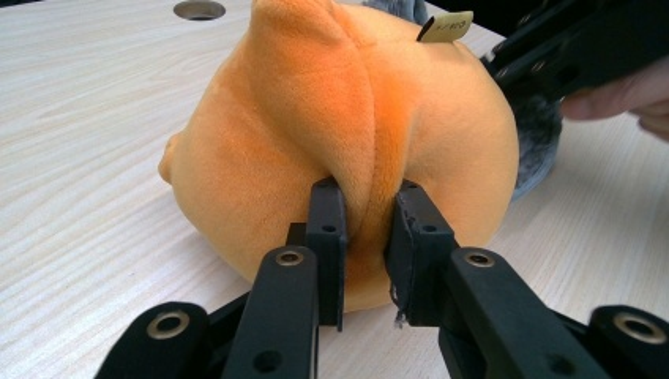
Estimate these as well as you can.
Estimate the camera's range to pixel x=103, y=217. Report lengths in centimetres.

17.6

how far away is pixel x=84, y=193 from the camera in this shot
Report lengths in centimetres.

18.4

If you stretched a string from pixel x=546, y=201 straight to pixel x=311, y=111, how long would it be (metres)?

0.203

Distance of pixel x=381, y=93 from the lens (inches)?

3.4

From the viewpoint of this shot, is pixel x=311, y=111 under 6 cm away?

No.

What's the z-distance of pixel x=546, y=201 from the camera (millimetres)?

224

